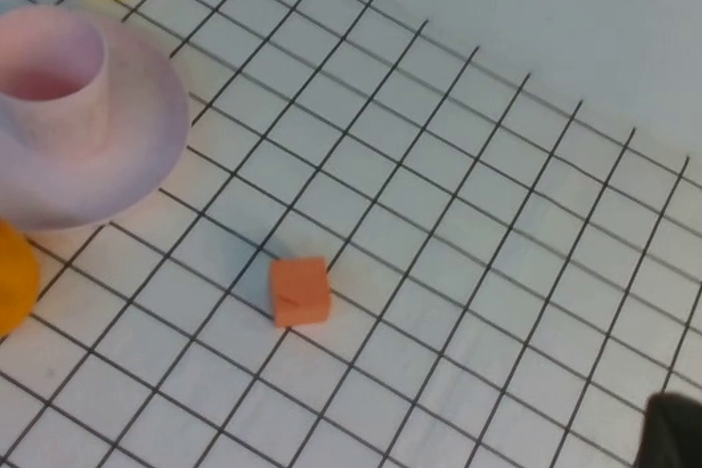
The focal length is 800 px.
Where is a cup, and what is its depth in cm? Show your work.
Location: (39, 72)
Endpoints: (37, 5), (37, 150)
Span in the image = 150 - 5 = 145 px
Real span ~ 9.6 cm
Depth = focal length * real span / span in the image = 800 * 9.6 / 145 = 53.0 cm
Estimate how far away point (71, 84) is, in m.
0.566
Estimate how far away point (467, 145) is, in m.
0.630
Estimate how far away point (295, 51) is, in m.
0.642
